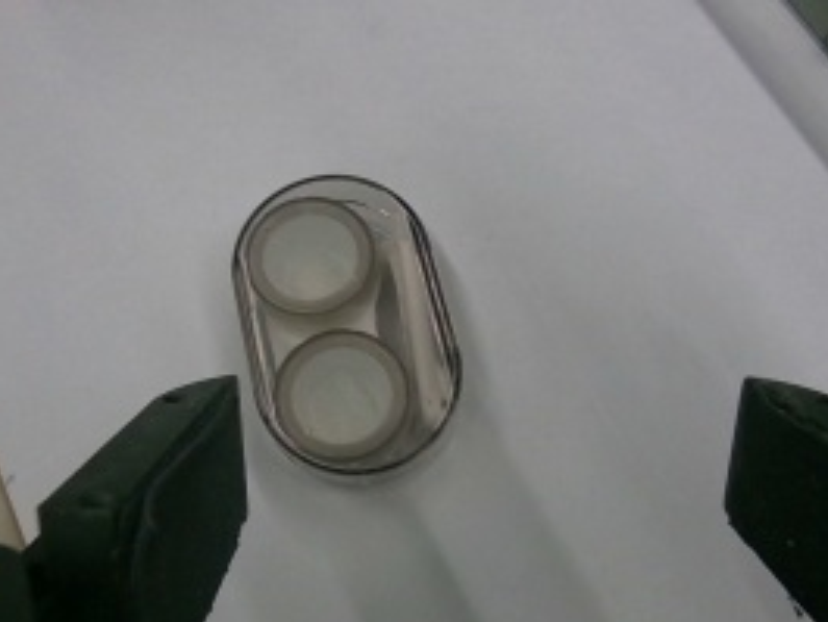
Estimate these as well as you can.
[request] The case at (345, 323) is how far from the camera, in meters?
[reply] I'd say 0.138 meters.
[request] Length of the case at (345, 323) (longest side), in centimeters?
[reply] Around 6.4 centimeters, longest side.
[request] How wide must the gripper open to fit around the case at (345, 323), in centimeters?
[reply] Looks like 4.1 centimeters.
